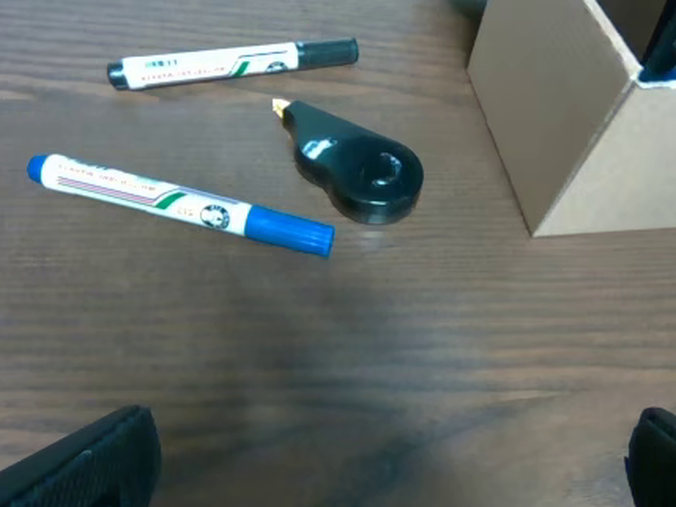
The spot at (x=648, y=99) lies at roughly 6.8 inches from the camera.
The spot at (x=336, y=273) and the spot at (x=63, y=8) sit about 9.7 inches from each other.
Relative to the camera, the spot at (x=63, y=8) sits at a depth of 12.9 inches.
